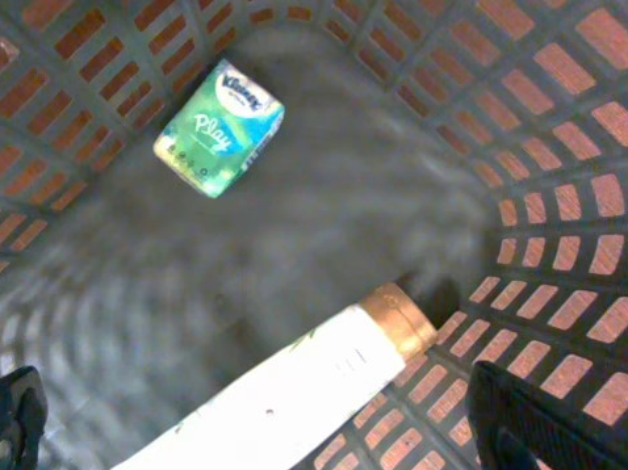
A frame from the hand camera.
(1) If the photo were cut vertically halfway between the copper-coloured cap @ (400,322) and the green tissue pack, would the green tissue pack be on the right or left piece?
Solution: Left
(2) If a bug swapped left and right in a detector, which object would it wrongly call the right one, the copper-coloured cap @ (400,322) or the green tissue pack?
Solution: The green tissue pack
